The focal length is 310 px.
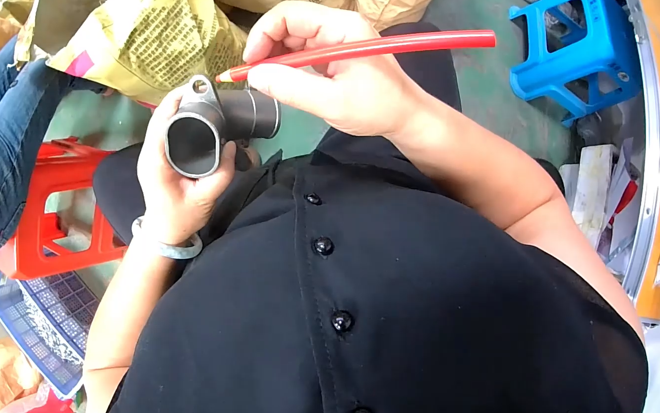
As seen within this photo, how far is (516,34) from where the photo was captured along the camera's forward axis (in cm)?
89.1

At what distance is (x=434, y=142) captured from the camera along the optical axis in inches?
7.68

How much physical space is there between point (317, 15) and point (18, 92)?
607mm

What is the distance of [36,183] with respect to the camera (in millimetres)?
451

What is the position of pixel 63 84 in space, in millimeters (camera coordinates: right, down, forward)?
(-537, -251, 406)

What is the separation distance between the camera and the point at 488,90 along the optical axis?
919 millimetres

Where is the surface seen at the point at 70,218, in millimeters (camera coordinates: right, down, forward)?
(-958, 65, 834)

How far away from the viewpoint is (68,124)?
0.807m

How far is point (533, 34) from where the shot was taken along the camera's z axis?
28.97 inches

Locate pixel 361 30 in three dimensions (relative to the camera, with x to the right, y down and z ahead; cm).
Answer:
(2.1, -9.4, 14.5)

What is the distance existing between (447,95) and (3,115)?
78.7cm

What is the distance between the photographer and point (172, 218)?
212mm

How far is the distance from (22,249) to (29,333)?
657 millimetres

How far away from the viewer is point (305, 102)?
0.516 feet

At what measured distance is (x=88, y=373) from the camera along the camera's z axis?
8.05 inches

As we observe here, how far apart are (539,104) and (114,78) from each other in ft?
4.317

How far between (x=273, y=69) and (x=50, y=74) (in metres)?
0.582
